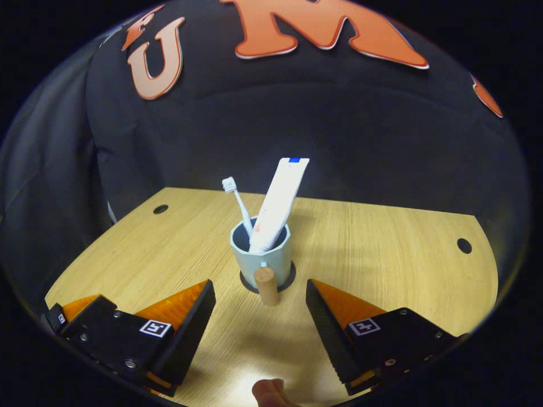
Figure out the depth difference between pixel [220, 159] and the closer pixel [382, 219]
[meters]
0.067 m.
From the camera, how far is the desktop at [391, 249], in meters?
0.334 m.
Where along the depth axis is pixel [109, 154], counting from the camera, in meters?
0.474 m.
I'm trying to tell which is farther from the camera, pixel [257, 146] or pixel [350, 272].
Pixel [257, 146].
Estimate, in the real 3D scene, the distance from the desktop at [391, 249] to pixel [257, 146]. [meters]
0.423 m.
Please estimate how far pixel [220, 159] lies from pixel [382, 219]. [meters]
0.490 m.
